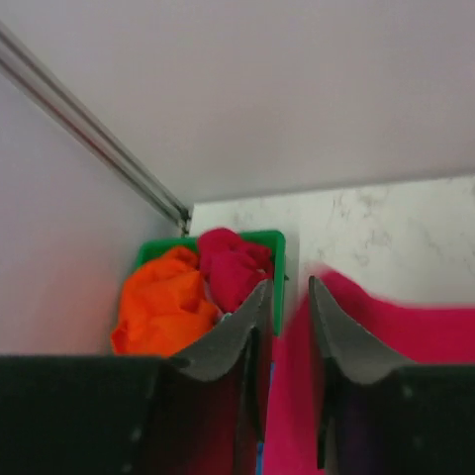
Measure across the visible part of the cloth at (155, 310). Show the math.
Real size: about 14.6 cm
Edges: (111, 335), (203, 284)
Size in the image = sqrt((203 - 111)^2 + (335 - 284)^2) = 105 px
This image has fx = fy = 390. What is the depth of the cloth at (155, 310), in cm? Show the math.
Distance = focal length * real size / size in the image = 390 * 14.6 / 105 = 54.2 cm
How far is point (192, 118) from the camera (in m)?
0.53
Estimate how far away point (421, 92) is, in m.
0.48
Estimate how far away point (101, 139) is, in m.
0.54
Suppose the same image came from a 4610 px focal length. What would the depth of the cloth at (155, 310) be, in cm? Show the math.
Distance = focal length * real size / size in the image = 4610 * 14.6 / 105 = 641.0 cm
